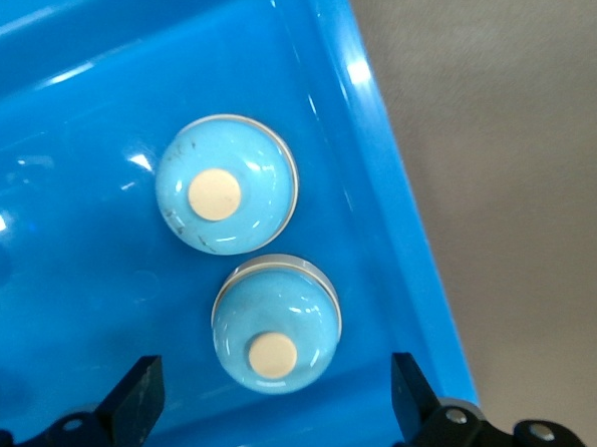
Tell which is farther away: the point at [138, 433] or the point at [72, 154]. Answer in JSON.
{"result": "point at [72, 154]"}
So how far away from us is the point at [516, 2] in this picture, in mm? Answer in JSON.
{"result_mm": 172}
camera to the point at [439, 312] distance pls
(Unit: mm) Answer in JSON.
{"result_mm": 168}
